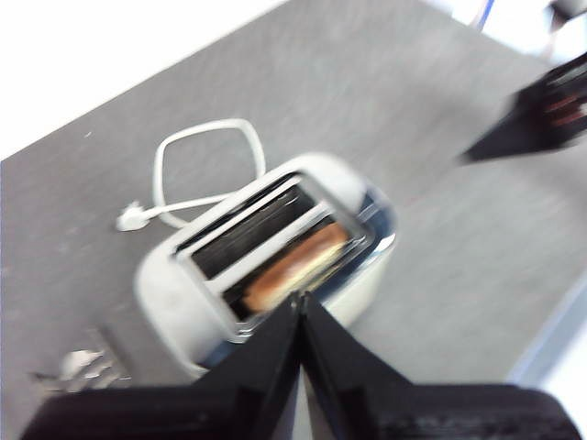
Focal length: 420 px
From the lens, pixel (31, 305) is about 22 inches away.
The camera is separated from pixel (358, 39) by 34 inches.
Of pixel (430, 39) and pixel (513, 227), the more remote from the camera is pixel (430, 39).
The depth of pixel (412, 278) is 23 inches.
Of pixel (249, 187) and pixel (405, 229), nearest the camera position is pixel (249, 187).
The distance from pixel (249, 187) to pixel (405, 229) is 11 inches.
